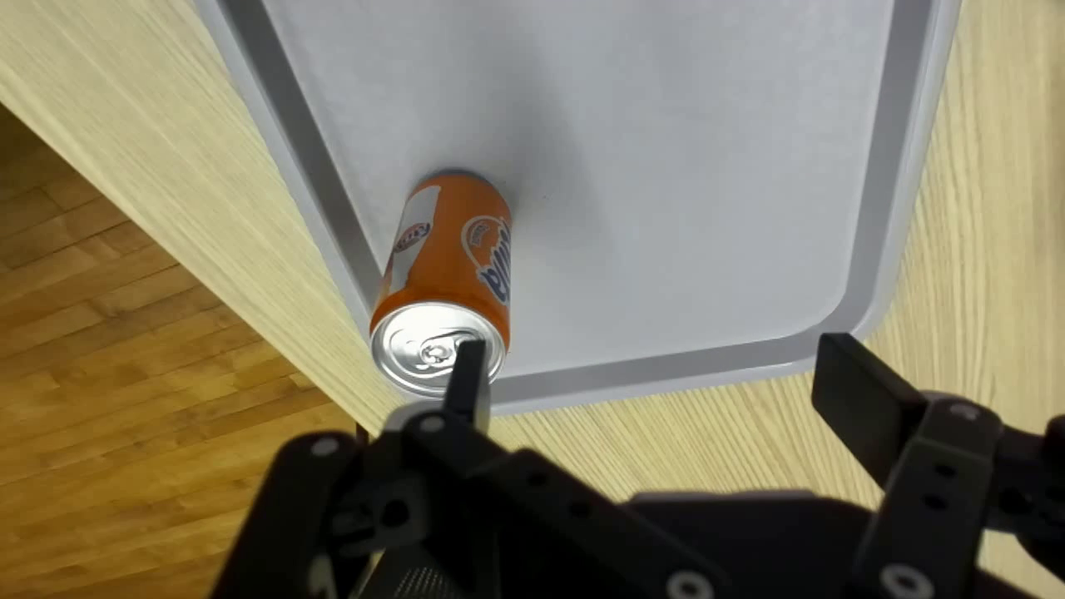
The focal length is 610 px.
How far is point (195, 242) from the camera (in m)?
0.332
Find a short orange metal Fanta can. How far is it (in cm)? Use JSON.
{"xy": [449, 258], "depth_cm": 24.6}
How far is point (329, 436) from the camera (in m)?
0.109
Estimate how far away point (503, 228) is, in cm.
29.3
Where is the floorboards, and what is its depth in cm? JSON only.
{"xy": [150, 350], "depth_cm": 135.7}
